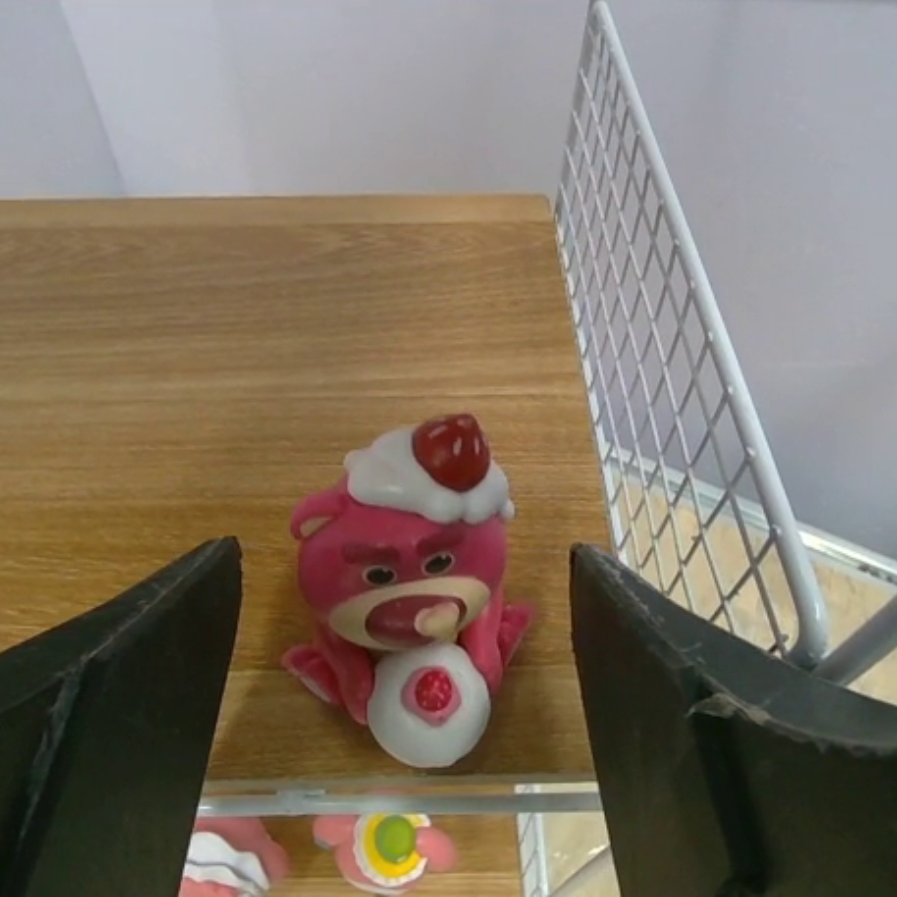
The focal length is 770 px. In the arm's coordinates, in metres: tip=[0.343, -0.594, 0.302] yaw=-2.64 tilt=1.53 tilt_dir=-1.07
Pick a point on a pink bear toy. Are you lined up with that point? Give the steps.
Pink bear toy: at (403, 542)
Where the gripper would land if it went straight down: (402, 558)
Gap right in the picture ≈ 0.001 m
Gap up in the picture ≈ -0.012 m (measured parallel to the ground, though from here the point appears above the landing spot)
Picture right, in the arm's axes = (cos(yaw), sin(yaw)) = (cos(-2.64), sin(-2.64)) = (-0.877, -0.481)
Picture up, in the arm's axes = (-sin(yaw), cos(yaw)) = (0.481, -0.877)
Move = gap right * picture right + gap up * picture up = 0.001 * (-0.877, -0.481) + (-0.012) * (0.481, -0.877) = (-0.007, 0.010) m
Target = tip + move = (0.343, -0.594) + (-0.007, 0.010) = (0.336, -0.584) m
Length of the move = sqrt((-0.007)^2 + 0.010^2) = 0.012 m
Lined up (within 0.02 m)? 0.012 < 0.02, so yes
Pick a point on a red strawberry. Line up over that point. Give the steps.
Red strawberry: at (452, 446)
Where the gripper would land if it went straight down: (402, 558)
Gap right in the picture ≈ 0.009 m
Gap up in the picture ≈ -0.003 m
Picture right, in the arm's axes = (cos(yaw), sin(yaw)) = (cos(-2.64), sin(-2.64)) = (-0.877, -0.481)
Picture up, in the arm's axes = (-sin(yaw), cos(yaw)) = (0.481, -0.877)
Move = gap right * picture right + gap up * picture up = 0.009 * (-0.877, -0.481) + (-0.003) * (0.481, -0.877) = (-0.009, -0.002) m
Target = tip + move = (0.343, -0.594) + (-0.009, -0.002) = (0.334, -0.596) m
Length of the move = sqrt((-0.009)^2 + (-0.002)^2) = 0.009 m
Already lined up (within 0.02 m)? 0.009 < 0.02, so yes
